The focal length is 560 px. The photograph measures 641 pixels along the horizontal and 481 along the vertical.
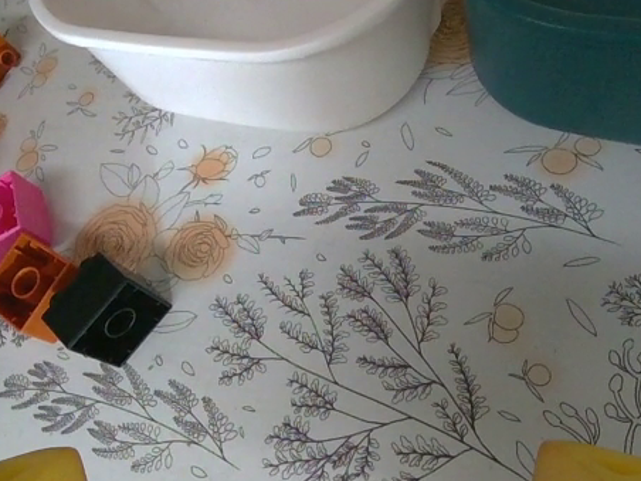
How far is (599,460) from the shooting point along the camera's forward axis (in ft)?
0.267

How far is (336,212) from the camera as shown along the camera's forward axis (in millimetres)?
214

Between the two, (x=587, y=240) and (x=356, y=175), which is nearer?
(x=587, y=240)

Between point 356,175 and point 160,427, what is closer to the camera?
point 160,427

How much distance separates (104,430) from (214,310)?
2.39 inches

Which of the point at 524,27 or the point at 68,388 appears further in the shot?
the point at 68,388

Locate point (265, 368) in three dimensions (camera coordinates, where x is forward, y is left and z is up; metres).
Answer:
(0.195, 0.020, -0.045)

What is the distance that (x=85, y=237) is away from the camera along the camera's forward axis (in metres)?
0.241

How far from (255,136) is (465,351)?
124mm

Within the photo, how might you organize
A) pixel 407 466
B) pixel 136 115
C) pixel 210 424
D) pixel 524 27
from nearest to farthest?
pixel 524 27, pixel 407 466, pixel 210 424, pixel 136 115

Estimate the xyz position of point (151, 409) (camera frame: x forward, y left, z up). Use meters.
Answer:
(0.200, 0.063, -0.062)

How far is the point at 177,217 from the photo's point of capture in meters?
0.232

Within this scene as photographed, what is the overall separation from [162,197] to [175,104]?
0.131 feet

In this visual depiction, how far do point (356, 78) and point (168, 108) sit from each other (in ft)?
0.312

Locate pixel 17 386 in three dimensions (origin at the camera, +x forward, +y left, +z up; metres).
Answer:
(0.219, 0.124, -0.060)

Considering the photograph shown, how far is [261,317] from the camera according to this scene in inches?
8.02

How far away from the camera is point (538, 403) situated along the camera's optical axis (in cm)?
16.8

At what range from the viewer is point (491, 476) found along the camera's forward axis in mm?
163

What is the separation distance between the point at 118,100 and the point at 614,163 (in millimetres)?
219

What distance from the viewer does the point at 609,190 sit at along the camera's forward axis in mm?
190

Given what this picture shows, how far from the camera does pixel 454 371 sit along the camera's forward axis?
0.178 m

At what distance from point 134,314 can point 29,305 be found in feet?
0.156

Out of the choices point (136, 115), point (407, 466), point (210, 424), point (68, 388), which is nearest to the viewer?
point (407, 466)
